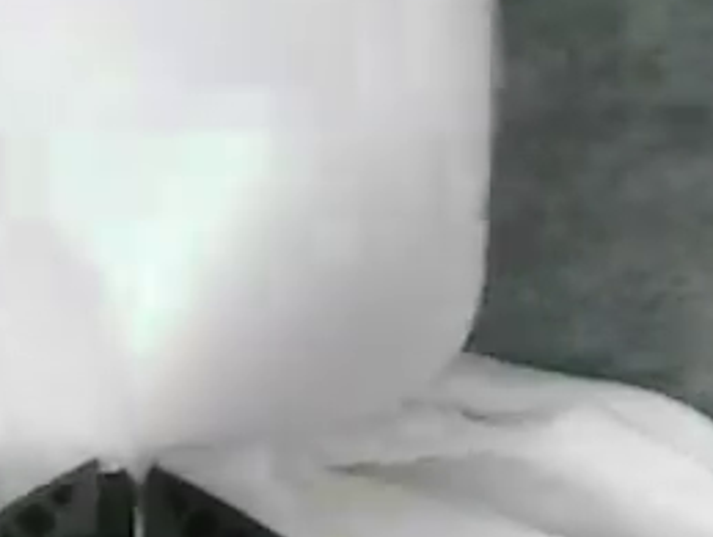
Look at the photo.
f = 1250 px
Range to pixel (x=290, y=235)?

12.0 centimetres

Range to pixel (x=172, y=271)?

12.2 centimetres

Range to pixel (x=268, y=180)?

11.6 centimetres

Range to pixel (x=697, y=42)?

11.1 centimetres

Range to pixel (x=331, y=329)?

12.9 centimetres

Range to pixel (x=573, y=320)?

13.7 centimetres

